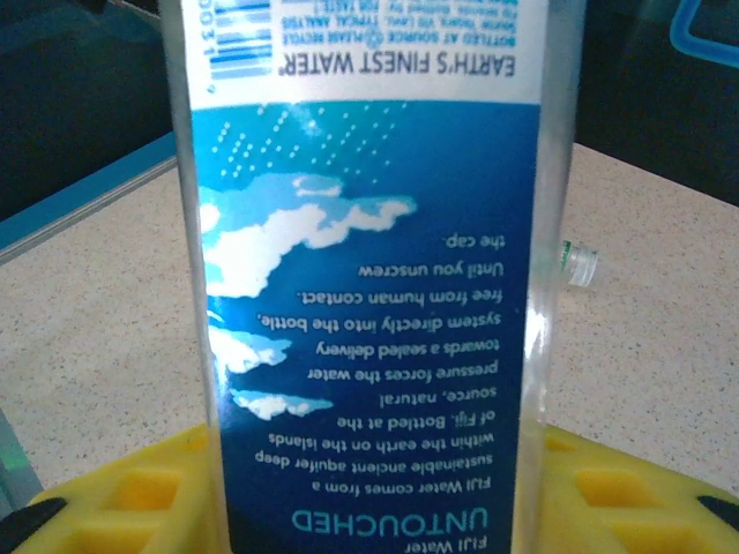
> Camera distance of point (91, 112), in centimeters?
62.1 cm
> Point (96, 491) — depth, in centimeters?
6.5 cm
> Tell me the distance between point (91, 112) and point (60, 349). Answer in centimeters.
35.3 cm
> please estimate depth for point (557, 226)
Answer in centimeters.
6.0 cm
